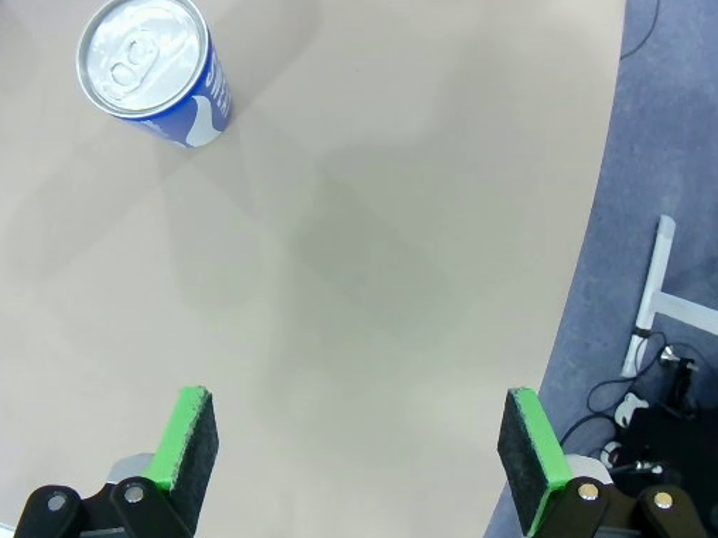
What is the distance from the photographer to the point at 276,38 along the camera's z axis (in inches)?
11.97

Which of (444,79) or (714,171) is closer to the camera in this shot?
(444,79)

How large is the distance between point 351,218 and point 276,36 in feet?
0.429

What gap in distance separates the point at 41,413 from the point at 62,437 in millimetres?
24

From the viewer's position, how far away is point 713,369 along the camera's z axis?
60.11 inches

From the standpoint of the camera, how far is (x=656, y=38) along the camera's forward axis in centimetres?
130.7

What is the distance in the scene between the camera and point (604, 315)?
142.3cm

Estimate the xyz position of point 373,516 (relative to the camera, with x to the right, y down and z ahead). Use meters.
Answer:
(0.011, 0.194, 0.367)

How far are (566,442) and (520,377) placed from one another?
4.332ft

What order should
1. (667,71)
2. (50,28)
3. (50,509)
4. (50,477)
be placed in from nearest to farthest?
(50,509) → (50,28) → (50,477) → (667,71)

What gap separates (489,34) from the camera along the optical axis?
328 mm

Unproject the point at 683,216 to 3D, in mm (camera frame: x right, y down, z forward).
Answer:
(1057, -174, 1417)

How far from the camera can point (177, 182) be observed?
1.007 ft

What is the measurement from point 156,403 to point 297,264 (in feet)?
0.455

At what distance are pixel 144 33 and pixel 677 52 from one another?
172.7 cm

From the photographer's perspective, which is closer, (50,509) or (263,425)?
(50,509)

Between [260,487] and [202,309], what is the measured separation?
140 mm

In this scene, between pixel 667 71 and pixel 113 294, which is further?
pixel 667 71

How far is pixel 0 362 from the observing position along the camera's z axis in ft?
0.985

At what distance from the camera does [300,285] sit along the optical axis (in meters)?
0.330

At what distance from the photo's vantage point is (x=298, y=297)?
0.332 meters

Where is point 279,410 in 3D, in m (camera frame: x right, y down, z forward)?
(-0.056, 0.098, 0.340)

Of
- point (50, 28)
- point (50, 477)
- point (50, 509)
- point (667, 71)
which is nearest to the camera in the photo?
point (50, 509)
